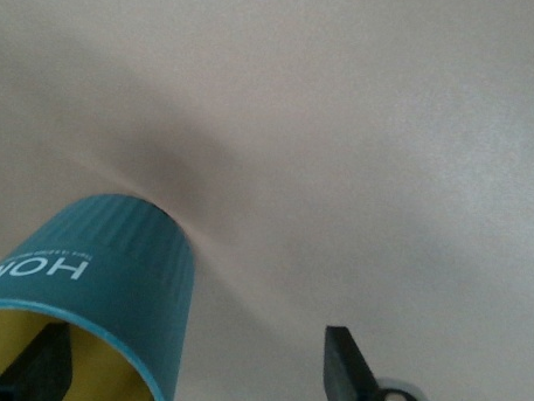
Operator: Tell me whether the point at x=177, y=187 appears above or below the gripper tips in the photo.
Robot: Above
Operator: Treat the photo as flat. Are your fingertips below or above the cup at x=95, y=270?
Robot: Below
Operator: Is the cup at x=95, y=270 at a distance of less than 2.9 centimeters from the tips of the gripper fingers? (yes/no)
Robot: No
